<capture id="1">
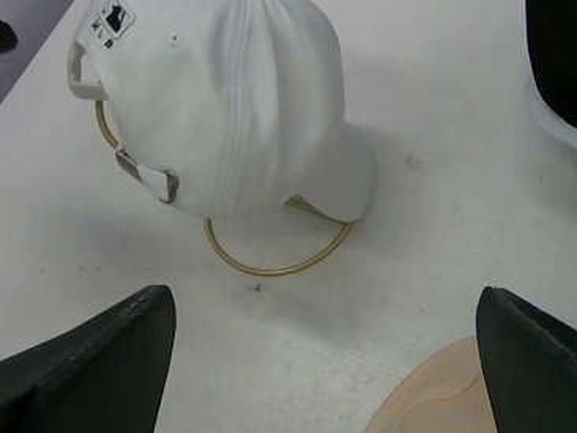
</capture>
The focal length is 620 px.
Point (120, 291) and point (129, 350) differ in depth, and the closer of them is point (129, 350).
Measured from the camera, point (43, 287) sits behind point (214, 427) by 11.0cm.
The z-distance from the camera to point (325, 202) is 49.7cm.
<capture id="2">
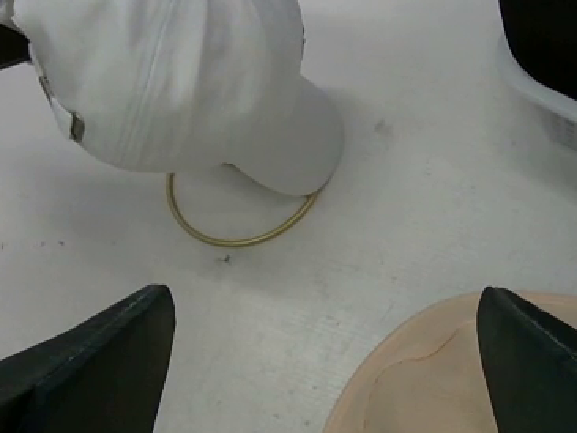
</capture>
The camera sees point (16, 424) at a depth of 8.0cm.
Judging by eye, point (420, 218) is 48.3cm from the camera.
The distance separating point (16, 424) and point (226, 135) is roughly 31.3cm.
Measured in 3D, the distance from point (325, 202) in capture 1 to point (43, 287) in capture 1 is 28.6cm.
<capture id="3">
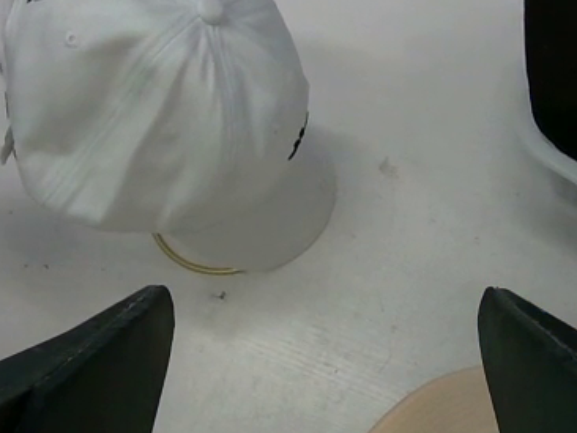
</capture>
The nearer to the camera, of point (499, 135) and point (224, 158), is point (224, 158).
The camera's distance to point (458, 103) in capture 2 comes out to 51.8cm.
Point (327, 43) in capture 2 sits 58.1cm from the camera.
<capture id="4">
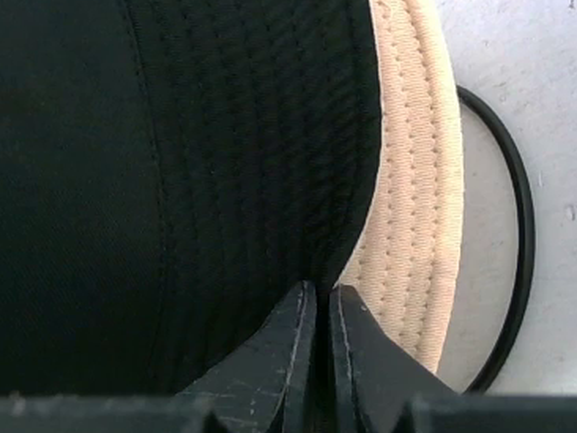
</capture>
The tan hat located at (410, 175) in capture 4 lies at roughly 14.6cm from the camera.
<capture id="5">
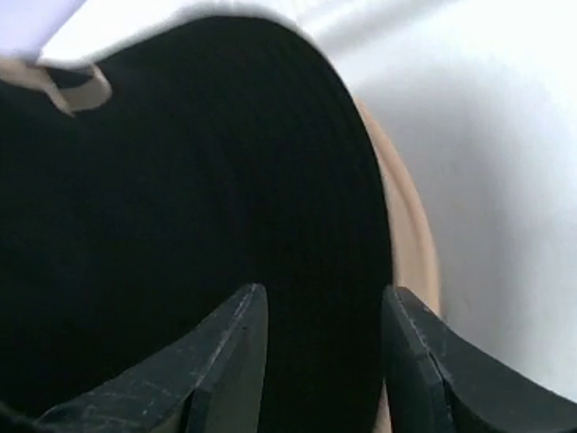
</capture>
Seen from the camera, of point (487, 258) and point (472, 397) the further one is point (487, 258).
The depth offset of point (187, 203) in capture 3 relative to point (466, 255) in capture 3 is -10.8cm.
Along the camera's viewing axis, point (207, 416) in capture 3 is 46.4cm out.
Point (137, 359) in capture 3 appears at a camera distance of 12.6cm.
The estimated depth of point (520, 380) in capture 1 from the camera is 11.0cm.
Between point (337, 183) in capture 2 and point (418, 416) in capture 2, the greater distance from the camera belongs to point (337, 183) in capture 2.
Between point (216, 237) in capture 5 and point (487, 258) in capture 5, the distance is 14.1cm.
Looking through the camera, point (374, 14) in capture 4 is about 14.7cm away.
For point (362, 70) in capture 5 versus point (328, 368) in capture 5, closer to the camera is point (328, 368) in capture 5.
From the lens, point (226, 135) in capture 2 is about 38.4cm away.
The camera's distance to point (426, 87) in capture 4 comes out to 14.7cm.
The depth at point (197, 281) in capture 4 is 14.1cm.
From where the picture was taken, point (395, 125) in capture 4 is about 14.6cm away.
